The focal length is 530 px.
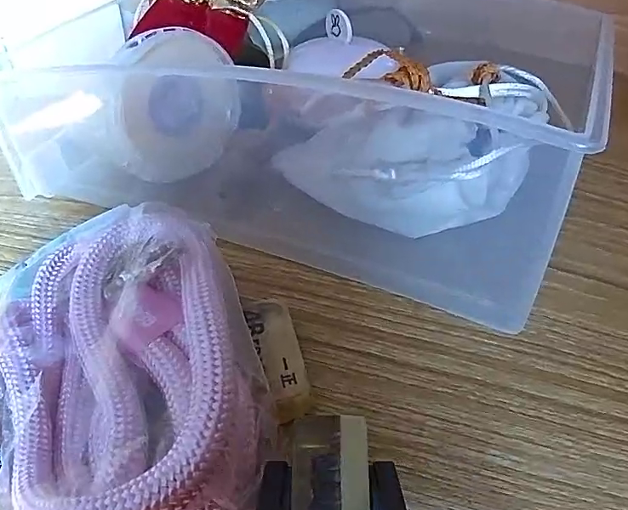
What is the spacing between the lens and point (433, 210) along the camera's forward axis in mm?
143

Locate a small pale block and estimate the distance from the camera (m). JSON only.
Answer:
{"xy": [330, 500], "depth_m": 0.105}

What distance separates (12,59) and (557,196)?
0.244 meters

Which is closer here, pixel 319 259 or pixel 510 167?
pixel 510 167

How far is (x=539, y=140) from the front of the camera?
0.110 m

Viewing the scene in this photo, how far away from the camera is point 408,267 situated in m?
0.163

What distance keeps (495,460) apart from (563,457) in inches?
0.78

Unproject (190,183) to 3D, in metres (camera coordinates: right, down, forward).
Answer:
(-0.045, -0.027, 0.189)

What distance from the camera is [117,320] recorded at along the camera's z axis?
145 mm

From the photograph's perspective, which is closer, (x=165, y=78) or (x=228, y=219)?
(x=165, y=78)

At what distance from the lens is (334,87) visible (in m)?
0.131

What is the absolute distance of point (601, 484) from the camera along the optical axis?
11.5 centimetres

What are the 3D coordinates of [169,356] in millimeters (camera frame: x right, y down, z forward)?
(-38, 26, 132)

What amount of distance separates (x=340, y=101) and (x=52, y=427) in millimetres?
112

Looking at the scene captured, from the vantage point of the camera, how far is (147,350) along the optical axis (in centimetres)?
13.6

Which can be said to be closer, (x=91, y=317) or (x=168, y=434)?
(x=168, y=434)

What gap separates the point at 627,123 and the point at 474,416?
0.237 metres

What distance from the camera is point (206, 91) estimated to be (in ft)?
0.504
